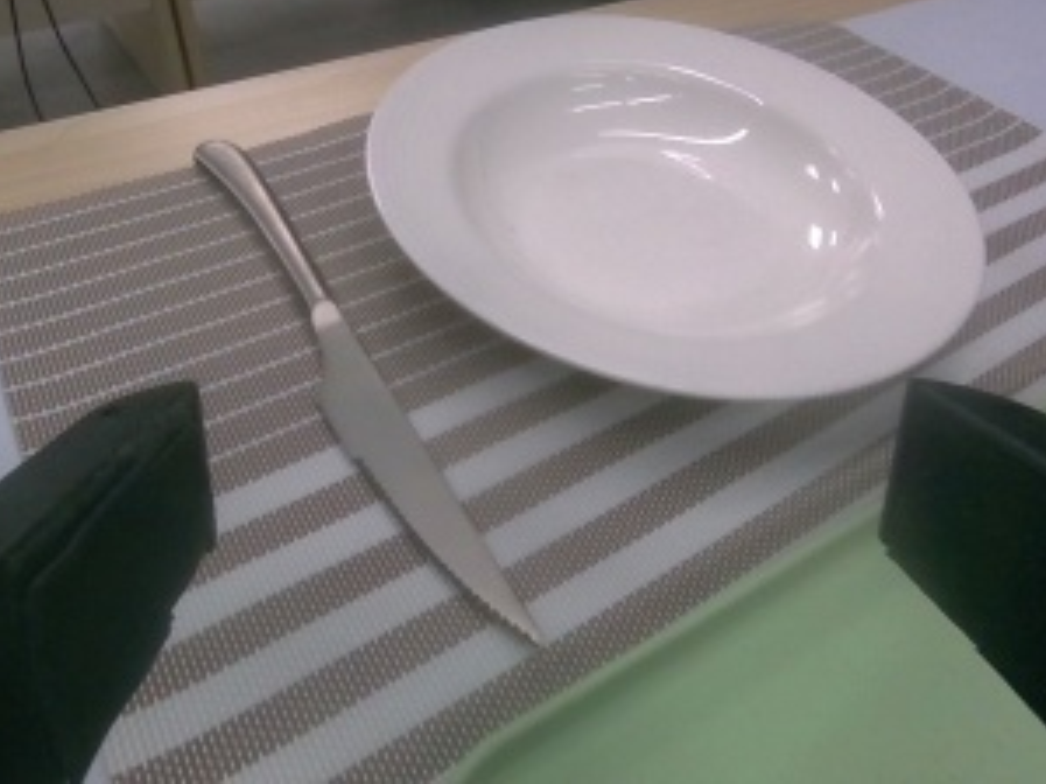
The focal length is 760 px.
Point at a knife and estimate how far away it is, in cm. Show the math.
Pixel: (369, 418)
Endpoints: (326, 421), (382, 386)
Size in pixels = sqrt((382 - 326)**2 + (421 - 386)**2) = 66 px
Physical size ~ 2.0 cm
Distance = focal length * physical size / size in pixels = 760 * 2.0 / 66 = 23.0 cm
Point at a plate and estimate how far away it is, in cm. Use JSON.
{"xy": [676, 197], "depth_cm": 30.0}
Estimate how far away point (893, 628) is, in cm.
19.2
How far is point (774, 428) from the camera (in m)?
0.23
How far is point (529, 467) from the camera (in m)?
0.22
